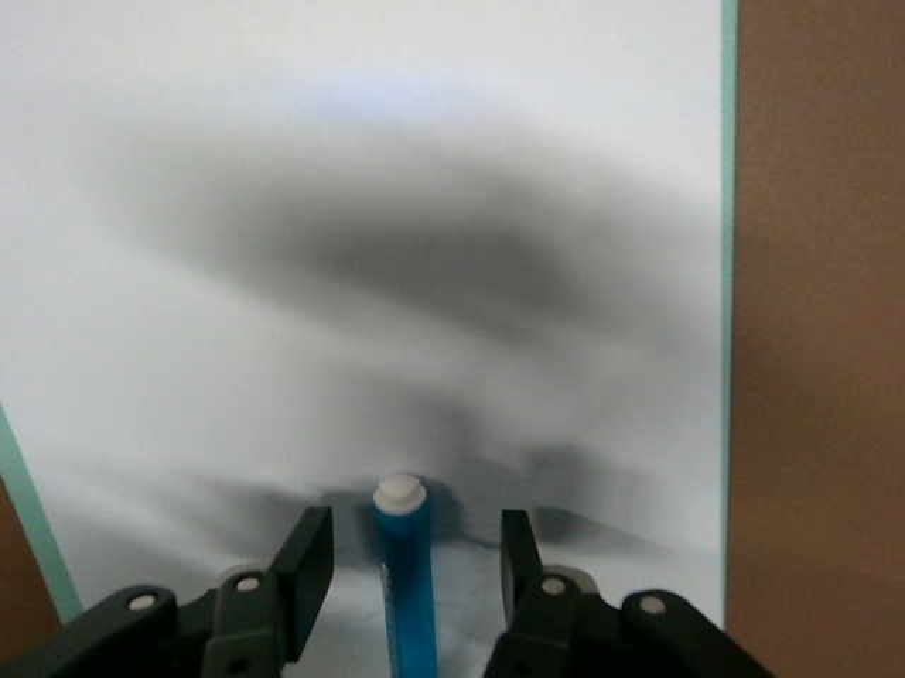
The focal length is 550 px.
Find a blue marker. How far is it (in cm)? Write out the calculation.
Position in the image: (405, 567)
Endpoints: (381, 578), (432, 574)
Apparent size = sqrt((432 - 381)**2 + (578 - 574)**2) = 51 px
True size ~ 1.5 cm
Depth = focal length * true size / apparent size = 550 * 1.5 / 51 = 16.2 cm
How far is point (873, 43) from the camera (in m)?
0.129
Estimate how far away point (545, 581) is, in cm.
11.7
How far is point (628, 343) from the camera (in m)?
0.150
